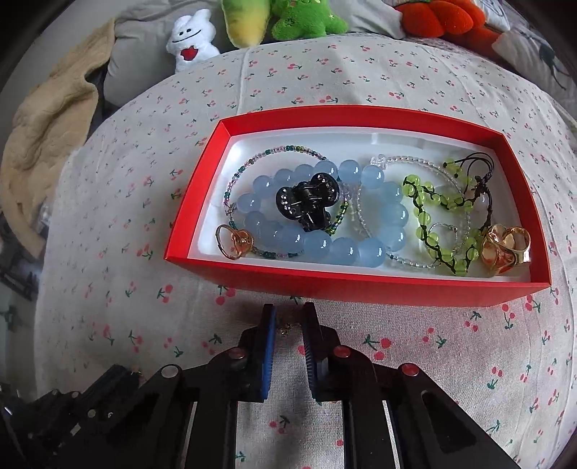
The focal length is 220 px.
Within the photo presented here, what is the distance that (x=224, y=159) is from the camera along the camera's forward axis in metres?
0.118

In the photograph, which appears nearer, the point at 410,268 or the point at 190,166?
the point at 410,268

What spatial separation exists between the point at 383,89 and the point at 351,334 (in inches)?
9.41

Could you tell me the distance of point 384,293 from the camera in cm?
8.4

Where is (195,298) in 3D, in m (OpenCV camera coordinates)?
(-0.060, 0.029, 0.132)

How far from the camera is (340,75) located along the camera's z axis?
18.5 centimetres

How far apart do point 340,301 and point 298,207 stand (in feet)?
0.189

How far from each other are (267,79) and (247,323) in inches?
10.49

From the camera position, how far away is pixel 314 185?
8.9 centimetres

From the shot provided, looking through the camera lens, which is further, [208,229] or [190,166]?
[190,166]

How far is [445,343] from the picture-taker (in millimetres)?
91

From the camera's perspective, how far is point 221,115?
0.213 m

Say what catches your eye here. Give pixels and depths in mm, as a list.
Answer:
- red box [361, 285]: 75 mm

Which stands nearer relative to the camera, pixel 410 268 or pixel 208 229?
pixel 410 268

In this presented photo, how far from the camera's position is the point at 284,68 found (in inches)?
8.12

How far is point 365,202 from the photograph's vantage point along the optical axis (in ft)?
0.313

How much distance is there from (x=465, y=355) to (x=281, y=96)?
27.6 centimetres

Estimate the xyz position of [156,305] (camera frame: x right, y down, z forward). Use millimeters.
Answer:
(-93, 36, 132)
